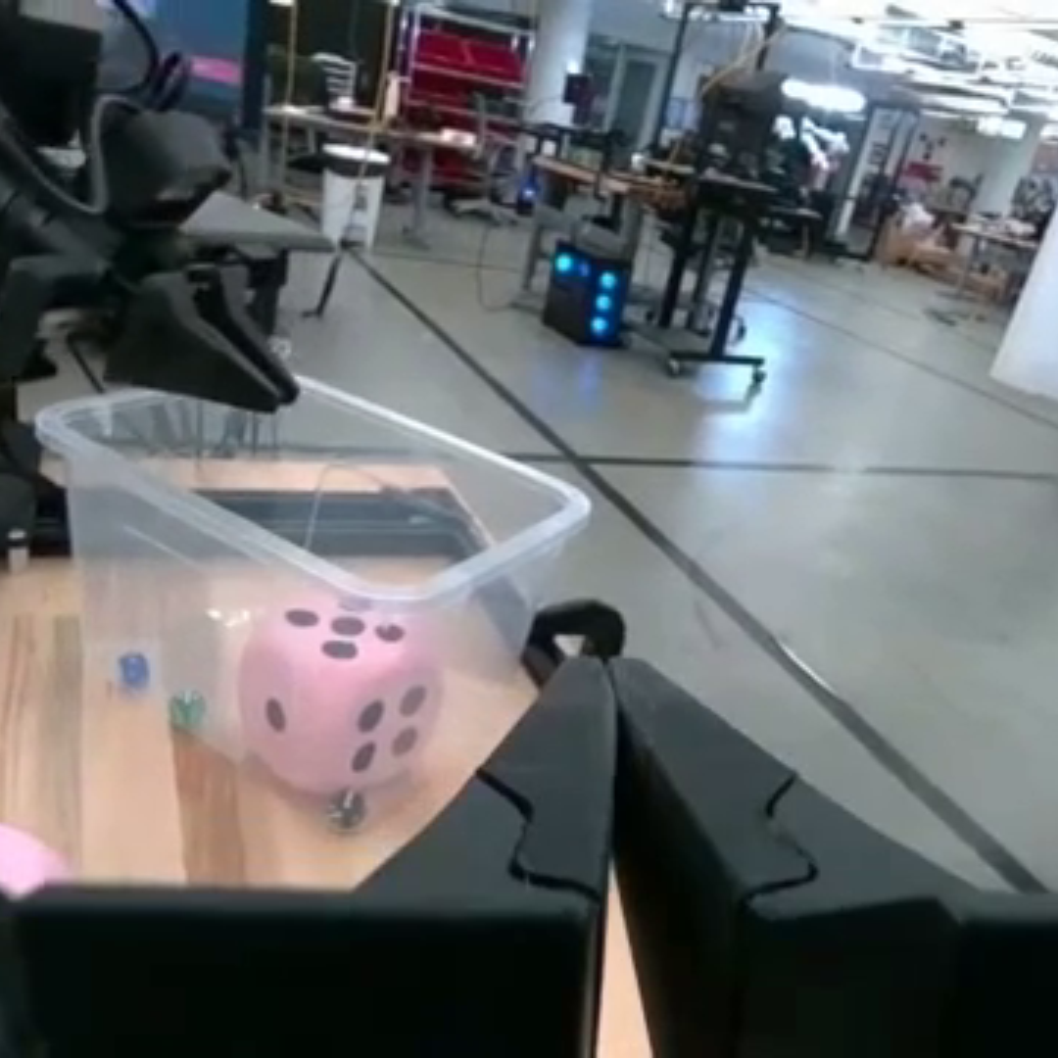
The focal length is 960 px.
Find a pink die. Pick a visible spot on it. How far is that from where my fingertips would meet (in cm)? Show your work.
Where the fingertips would meet: pixel (608, 694), depth ≈ 10.9 cm
Pink die: pixel (342, 671), depth ≈ 44.1 cm
Ahead = object depth - fingertip depth = 44.1 - 10.9 = 33.2 cm
Right of the fingertips ≈ -9.1 cm
Down from the fingertips ≈ 4.6 cm
Total distance = √(ahead² + right² + down²) = √(33.2² + (-9.1)² + 4.6²) = 34.7 cm
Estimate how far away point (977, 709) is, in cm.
243.6
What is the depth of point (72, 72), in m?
0.432
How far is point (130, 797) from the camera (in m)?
0.464
